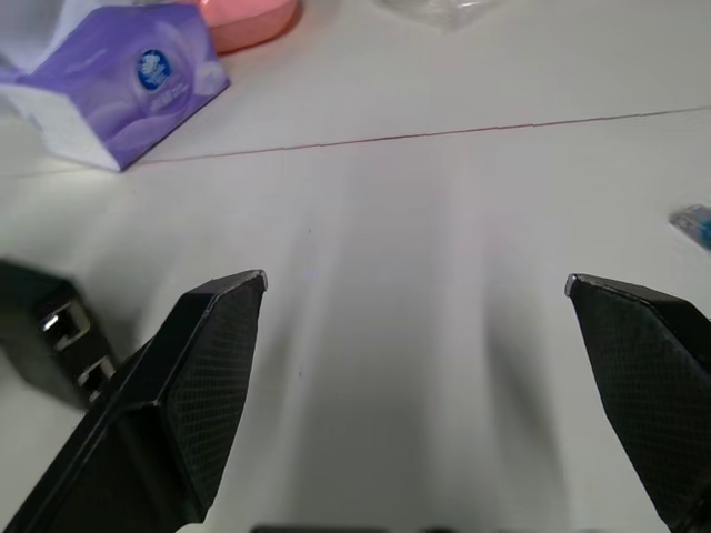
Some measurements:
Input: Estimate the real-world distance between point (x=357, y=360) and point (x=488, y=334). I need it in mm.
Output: 47
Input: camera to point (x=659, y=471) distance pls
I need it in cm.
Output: 7.0
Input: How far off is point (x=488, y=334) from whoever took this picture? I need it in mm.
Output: 154
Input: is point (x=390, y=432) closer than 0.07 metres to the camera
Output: no
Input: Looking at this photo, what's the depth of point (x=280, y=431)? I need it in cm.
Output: 14.7
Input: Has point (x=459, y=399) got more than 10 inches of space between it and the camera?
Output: no
